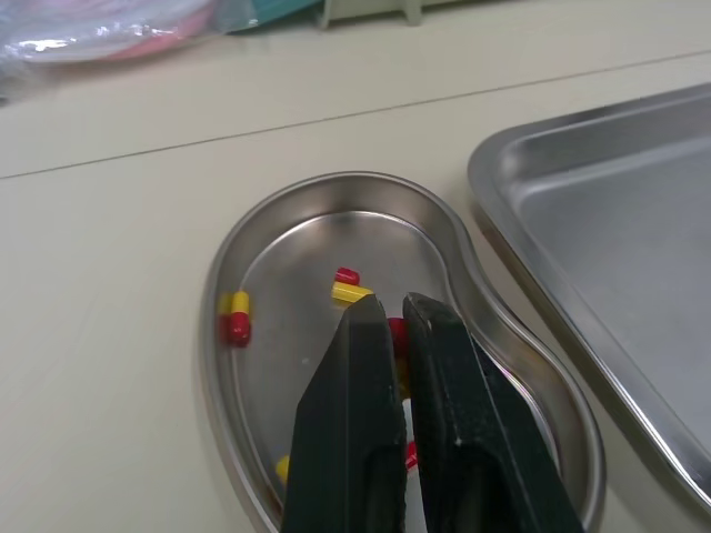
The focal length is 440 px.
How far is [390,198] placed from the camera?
22.5 cm

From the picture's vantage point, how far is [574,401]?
14.4cm

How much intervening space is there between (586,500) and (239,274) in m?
0.15

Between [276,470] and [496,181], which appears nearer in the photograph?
[276,470]

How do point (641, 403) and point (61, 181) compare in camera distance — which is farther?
point (61, 181)

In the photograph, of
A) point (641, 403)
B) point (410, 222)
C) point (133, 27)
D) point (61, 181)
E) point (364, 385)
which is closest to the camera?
point (364, 385)

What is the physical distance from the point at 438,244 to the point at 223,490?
133mm

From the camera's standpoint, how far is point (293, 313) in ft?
0.63

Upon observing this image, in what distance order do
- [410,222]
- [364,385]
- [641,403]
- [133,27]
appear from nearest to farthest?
[364,385] < [641,403] < [410,222] < [133,27]

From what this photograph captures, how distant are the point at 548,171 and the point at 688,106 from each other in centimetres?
9.3

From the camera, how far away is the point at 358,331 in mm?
79

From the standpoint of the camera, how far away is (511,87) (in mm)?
314

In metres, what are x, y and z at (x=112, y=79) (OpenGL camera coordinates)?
(-0.200, 0.152, -0.353)

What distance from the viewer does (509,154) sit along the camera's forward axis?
23.5 cm

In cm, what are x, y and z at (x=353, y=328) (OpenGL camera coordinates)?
(-0.1, -1.1, -8.0)

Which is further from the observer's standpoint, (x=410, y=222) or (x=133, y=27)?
(x=133, y=27)

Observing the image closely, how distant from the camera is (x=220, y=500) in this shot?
146 mm

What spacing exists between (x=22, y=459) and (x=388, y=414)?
16.6 cm

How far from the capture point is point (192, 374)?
0.18m

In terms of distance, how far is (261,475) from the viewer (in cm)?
13.6

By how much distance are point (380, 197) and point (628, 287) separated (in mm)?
123

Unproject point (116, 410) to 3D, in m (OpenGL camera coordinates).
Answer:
(-0.094, -0.056, -0.168)

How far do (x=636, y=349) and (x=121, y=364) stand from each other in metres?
0.21
